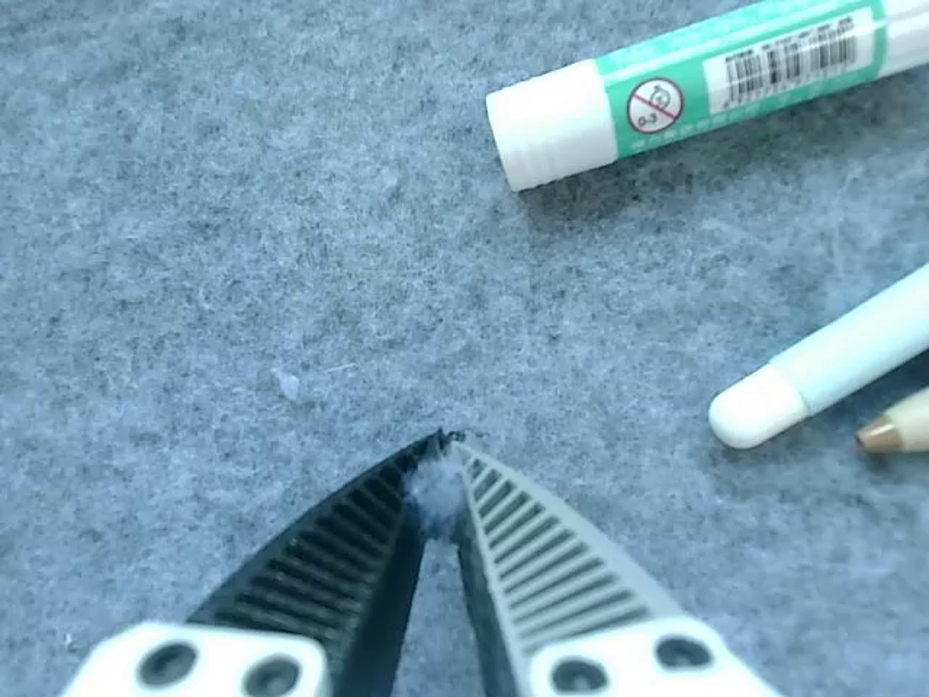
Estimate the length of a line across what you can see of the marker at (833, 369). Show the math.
True size ≈ 1.2 cm
Edge pixels: (812, 334), (848, 394)
Size in pixels = √((848 − 812)² + (394 − 334)²) = 70 px
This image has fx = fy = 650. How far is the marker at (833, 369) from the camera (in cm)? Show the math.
Distance = focal length × true size / size in pixels = 650 × 1.2 / 70 = 11.1 cm
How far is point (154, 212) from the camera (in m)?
0.155
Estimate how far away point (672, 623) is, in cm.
7.7
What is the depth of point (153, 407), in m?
0.154
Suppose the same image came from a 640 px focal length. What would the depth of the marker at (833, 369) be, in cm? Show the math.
Distance = focal length × true size / size in pixels = 640 × 1.2 / 70 = 11.0 cm
